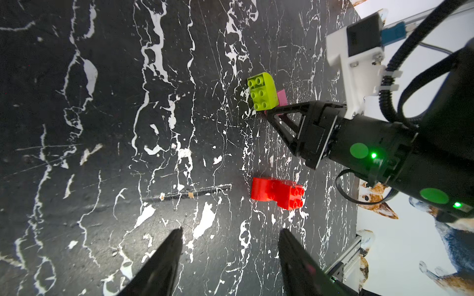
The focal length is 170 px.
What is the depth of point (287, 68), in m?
0.30
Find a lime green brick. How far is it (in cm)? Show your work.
Pixel: (260, 83)
Opposite edges: (250, 95), (275, 88)
Apparent size = sqrt((275 - 250)^2 + (95 - 88)^2) = 26 px
Actual size: about 3.7 cm
Distance = focal length * actual size / apparent size = 170 * 3.7 / 26 = 24.2 cm
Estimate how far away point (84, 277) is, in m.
0.14
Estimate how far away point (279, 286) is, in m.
0.33
